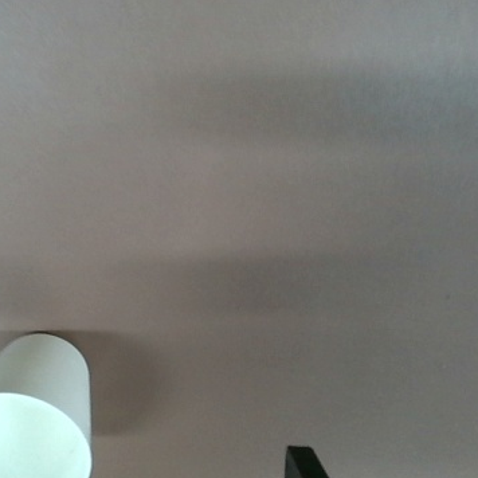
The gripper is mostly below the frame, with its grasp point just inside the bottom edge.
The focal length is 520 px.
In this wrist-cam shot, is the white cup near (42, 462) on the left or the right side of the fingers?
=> Left, as far as I can tell.
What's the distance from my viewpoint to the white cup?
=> 26.4 cm, roughly.
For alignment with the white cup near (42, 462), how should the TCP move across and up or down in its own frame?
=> It's 5.2 cm to the left and 4.1 cm down.
